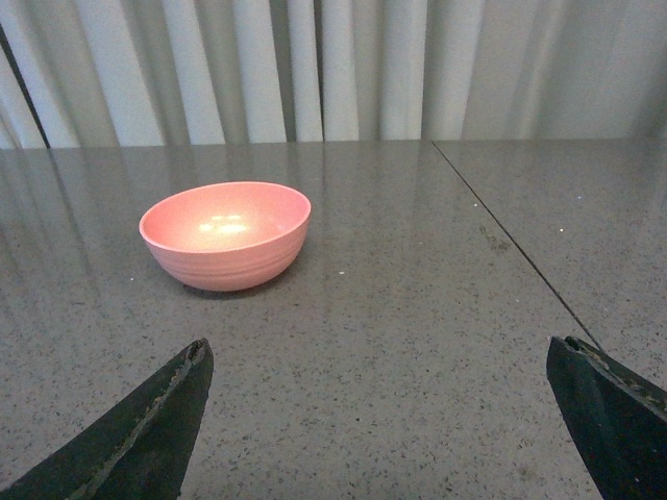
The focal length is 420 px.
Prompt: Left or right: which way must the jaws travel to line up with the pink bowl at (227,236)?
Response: left

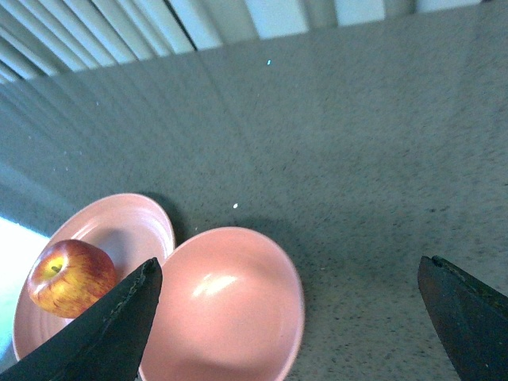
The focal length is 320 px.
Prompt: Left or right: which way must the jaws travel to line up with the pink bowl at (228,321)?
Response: left

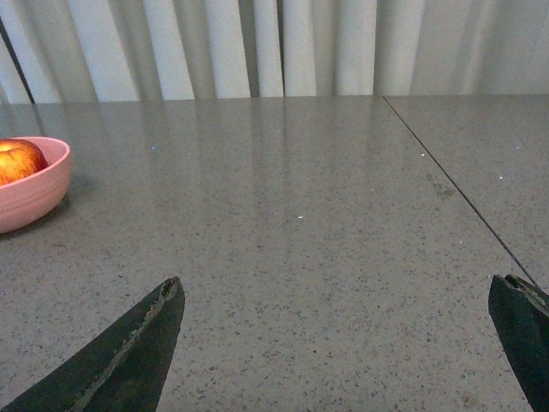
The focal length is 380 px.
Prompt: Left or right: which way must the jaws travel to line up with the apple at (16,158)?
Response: left

